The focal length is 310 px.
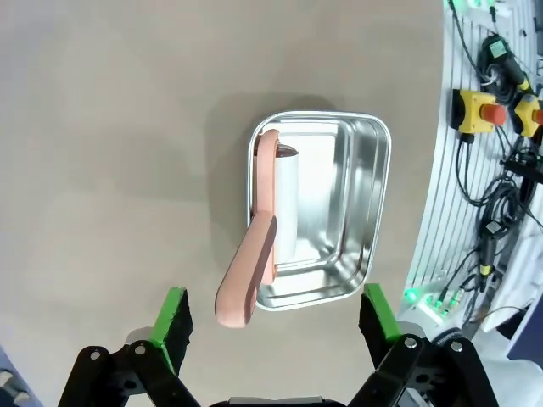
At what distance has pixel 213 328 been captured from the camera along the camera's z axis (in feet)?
1.131

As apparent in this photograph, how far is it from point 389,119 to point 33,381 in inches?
23.34

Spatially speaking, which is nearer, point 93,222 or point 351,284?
point 93,222

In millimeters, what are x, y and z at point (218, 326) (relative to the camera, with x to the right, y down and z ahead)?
(-63, 142, 345)

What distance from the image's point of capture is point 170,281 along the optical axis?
0.305 m

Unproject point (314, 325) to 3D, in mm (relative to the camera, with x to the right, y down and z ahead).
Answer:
(58, 157, 389)

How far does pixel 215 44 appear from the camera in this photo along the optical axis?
0.766ft

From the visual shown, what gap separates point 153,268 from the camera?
11.57 inches

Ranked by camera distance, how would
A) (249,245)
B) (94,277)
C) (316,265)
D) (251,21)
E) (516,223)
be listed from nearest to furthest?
(249,245)
(251,21)
(94,277)
(316,265)
(516,223)

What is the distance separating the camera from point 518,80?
0.462 m

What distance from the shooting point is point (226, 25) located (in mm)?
230

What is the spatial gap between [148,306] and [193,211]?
0.124 meters

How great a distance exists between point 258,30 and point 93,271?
0.281 metres

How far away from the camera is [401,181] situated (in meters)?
0.340

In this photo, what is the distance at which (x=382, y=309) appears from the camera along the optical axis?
0.113 meters

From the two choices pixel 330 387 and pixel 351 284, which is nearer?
pixel 351 284

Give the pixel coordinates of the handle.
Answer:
(248, 284)

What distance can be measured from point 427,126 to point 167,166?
0.945 feet
